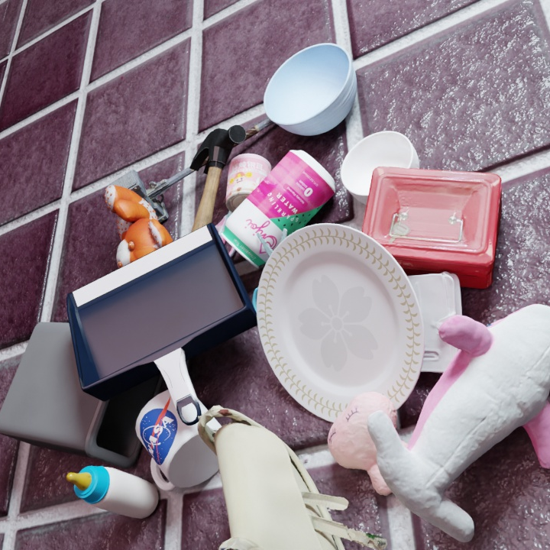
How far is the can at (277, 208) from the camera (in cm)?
100.2
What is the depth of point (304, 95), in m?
1.04
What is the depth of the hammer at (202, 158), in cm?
115.7
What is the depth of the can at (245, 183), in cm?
107.3
